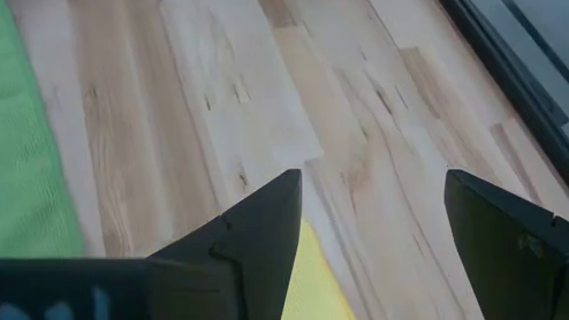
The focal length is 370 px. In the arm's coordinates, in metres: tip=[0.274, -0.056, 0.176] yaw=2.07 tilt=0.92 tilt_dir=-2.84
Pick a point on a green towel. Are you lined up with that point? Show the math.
Green towel: pixel (23, 225)
Going straight down, the gripper lands at: (289, 275)
Error right in the image ≈ -0.181 m
Error up in the image ≈ 0.025 m
Image right, in the arm's axes = (cos(yaw), sin(yaw)) = (cos(2.07), sin(2.07)) = (-0.479, 0.878)
Image up, in the arm's axes = (-sin(yaw), cos(yaw)) = (-0.878, -0.479)
Move = error right × image right + error up × image up = -0.181 × (-0.479, 0.878) + 0.025 × (-0.878, -0.479) = (0.065, -0.171) m
Target = tip + move = (0.274, -0.056) + (0.065, -0.171) = (0.339, -0.227) m
Length of the move = √(0.065² + (-0.171)²) = 0.183 m
Lined up (within 0.02 m)? 0.183 ≥ 0.02, so no
